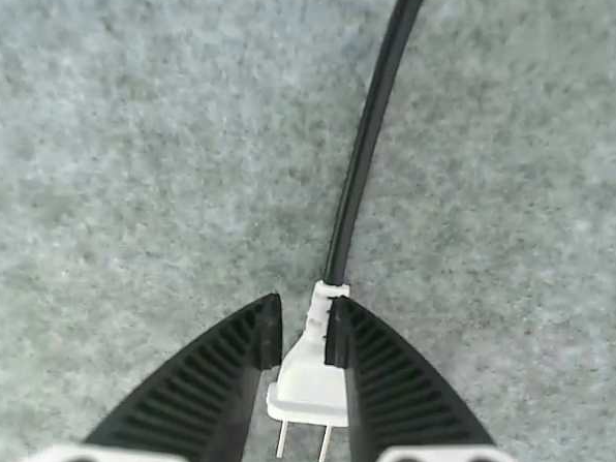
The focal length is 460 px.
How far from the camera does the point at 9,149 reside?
11.8 centimetres

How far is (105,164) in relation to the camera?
0.119 metres

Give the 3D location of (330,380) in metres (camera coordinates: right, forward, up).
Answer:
(0.006, 0.128, -0.041)

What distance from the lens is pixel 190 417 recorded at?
8.6 centimetres

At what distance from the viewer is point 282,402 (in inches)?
5.12

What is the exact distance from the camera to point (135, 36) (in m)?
0.111

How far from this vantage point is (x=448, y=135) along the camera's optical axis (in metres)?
0.119

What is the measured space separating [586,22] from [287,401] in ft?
0.407

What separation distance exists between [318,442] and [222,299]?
0.186 feet

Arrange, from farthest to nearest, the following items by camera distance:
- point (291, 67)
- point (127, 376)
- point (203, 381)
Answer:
point (127, 376) > point (291, 67) > point (203, 381)

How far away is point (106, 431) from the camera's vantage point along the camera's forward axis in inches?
3.15

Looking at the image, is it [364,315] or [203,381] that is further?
[364,315]

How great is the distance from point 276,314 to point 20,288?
2.85 inches

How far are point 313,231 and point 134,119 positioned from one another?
0.053 meters

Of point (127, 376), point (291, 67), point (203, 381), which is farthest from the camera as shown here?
point (127, 376)

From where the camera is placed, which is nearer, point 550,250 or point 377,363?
point 377,363

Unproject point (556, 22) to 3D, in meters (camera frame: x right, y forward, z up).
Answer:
(0.060, 0.112, 0.050)

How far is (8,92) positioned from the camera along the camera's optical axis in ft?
0.374

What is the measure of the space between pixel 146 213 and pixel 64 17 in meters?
0.049

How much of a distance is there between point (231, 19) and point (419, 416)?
3.77 inches

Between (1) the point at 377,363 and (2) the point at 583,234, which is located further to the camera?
(2) the point at 583,234

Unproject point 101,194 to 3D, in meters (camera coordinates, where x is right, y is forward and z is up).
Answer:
(-0.053, 0.122, 0.009)

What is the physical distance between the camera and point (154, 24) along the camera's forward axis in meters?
0.110
